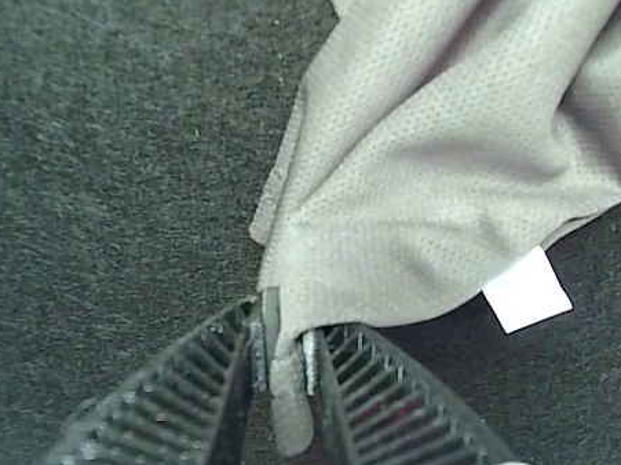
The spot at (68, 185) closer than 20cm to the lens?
yep
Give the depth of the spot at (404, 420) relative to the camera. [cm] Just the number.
9.2
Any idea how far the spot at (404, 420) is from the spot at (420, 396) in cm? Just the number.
0.5
